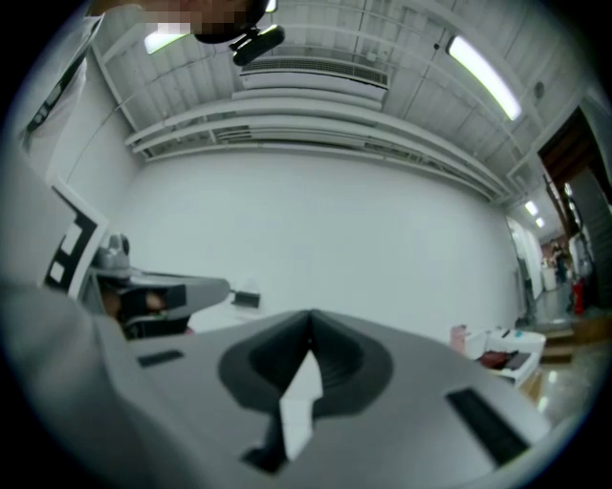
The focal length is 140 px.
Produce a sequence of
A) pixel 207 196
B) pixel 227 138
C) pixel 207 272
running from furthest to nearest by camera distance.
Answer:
pixel 227 138 > pixel 207 196 > pixel 207 272

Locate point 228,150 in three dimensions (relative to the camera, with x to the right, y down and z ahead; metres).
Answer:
(-0.966, -1.065, 1.400)

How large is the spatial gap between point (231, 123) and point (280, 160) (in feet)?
2.09

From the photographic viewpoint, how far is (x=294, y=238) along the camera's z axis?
1.04m

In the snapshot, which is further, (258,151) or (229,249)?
(258,151)

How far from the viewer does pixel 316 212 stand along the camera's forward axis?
44.72 inches

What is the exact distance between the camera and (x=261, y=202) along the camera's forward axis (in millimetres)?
1136

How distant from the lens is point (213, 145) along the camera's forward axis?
130.0 centimetres

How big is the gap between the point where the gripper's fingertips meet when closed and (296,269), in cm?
86.1

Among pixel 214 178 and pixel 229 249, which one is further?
pixel 214 178

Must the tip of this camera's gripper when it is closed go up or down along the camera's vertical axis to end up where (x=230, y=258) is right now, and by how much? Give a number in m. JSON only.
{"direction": "down", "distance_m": 0.077}

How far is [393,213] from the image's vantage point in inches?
47.43

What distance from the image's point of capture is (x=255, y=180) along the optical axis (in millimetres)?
1232

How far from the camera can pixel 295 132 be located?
1291 mm

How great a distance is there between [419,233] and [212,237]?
1784 millimetres

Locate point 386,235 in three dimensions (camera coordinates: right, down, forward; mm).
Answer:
(643, -39, 1109)

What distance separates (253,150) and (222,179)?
1.676ft

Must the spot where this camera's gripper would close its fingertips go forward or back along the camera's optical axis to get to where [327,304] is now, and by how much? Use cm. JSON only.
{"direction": "forward", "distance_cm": 77.3}

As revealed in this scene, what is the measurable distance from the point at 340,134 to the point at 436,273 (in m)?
1.65

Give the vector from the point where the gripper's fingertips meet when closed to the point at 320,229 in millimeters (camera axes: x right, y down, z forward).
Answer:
(92, -133, 973)

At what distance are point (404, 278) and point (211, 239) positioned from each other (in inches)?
59.85

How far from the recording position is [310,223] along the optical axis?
3.591 ft

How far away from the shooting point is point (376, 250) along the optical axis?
41.26 inches

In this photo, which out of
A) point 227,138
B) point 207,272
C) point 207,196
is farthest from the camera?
point 227,138

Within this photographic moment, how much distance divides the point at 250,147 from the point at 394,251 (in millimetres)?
1847

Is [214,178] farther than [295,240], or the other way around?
[214,178]

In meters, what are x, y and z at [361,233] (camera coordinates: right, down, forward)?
(0.415, -0.052, 1.095)
